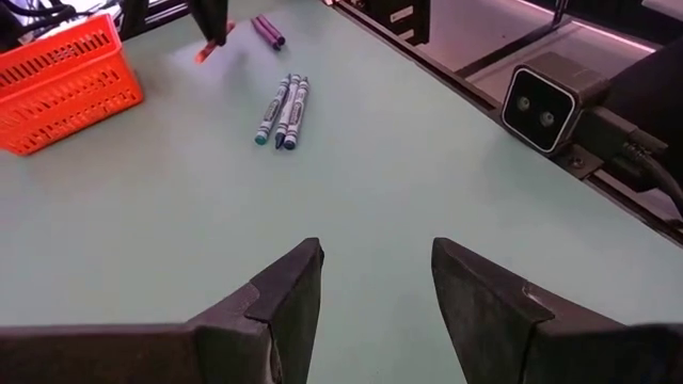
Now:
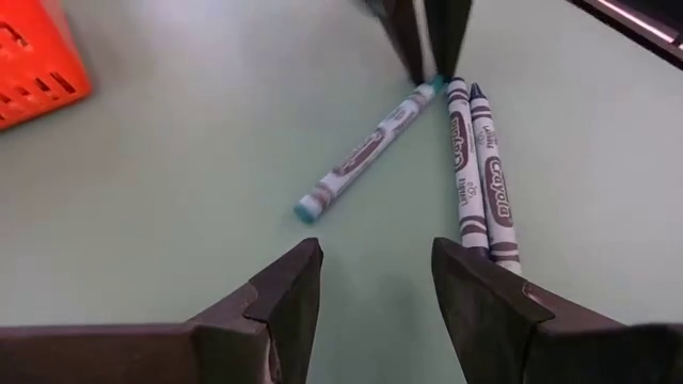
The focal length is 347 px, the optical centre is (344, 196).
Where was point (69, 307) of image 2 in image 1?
[125, 175]
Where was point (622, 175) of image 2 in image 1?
[355, 111]
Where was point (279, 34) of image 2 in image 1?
[225, 74]
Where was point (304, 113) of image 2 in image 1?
[227, 105]
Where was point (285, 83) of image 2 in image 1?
[222, 94]
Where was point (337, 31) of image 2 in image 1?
[252, 69]
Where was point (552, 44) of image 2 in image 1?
[353, 61]
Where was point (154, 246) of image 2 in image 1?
[157, 155]
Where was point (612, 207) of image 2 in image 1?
[343, 123]
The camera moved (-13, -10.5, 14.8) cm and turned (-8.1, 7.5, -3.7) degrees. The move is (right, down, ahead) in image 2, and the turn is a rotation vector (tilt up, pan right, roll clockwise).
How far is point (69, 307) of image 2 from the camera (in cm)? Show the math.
Same point in image 1: (125, 175)
Lens distortion: small
Corrected for the turn = (125, 175) rotated by (8.1, -7.5, 3.7) degrees = (53, 103)
Shift in y = 103 − 307 = -204 px
Pixels from centre = 103 − 196 = -93 px
Depth = (focal length × move down − pixels from centre × move ahead) / shift = (347 × (-10.5) − (-93) × 14.8) / (-204) = (-3643.5 − (-1376.4)) / (-204) = -2267.1 / (-204) = 11.1 cm
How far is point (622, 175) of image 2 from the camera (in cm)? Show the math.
Same point in image 1: (355, 111)
Lens distortion: small
Corrected for the turn = (355, 111) rotated by (8.1, -7.5, 3.7) degrees = (316, 56)
Shift in x = 316 − 622 = -306 px
Pixels from centre = 316 − 344 = -28 px
Depth = (focal length × move right − pixels from centre × move ahead) / shift = (347 × (-13) − (-28) × 14.8) / (-306) = (-4511 − (-414.4)) / (-306) = -4096.6 / (-306) = 13.4 cm
